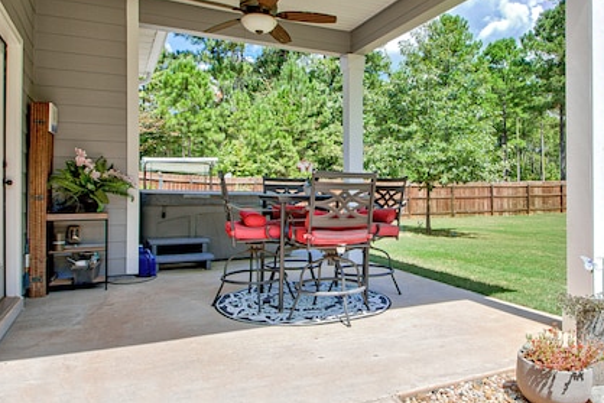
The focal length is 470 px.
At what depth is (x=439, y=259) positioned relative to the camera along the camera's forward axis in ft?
20.6

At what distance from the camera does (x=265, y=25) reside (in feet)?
14.2

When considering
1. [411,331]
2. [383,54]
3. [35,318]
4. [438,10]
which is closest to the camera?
[411,331]

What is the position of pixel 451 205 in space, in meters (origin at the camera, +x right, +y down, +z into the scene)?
(4.70, 0.14, 14.28)

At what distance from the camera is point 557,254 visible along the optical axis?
649 centimetres

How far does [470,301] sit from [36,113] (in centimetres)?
388

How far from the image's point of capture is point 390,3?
496 cm

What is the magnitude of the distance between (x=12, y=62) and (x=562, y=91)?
17787 mm

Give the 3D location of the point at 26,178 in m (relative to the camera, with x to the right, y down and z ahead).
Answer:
(-2.19, -0.19, 4.14)

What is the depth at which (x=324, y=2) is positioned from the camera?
500 cm

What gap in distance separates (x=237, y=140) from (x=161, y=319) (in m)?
11.3

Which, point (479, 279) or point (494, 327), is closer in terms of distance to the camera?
point (494, 327)

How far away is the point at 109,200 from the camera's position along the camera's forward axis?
16.2 feet

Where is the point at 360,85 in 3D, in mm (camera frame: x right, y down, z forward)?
(775, -1497, 6047)

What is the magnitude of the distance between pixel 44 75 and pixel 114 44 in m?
0.71

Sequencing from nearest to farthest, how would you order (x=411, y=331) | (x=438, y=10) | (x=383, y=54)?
1. (x=411, y=331)
2. (x=438, y=10)
3. (x=383, y=54)

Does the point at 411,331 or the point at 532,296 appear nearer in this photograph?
the point at 411,331

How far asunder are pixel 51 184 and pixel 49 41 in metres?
1.41

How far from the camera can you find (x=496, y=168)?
10680 millimetres

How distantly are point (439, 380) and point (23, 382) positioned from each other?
1.94 meters

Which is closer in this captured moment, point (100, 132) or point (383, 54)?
point (100, 132)

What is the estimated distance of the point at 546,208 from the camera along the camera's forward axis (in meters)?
15.6

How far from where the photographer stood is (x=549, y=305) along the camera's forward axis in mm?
3542
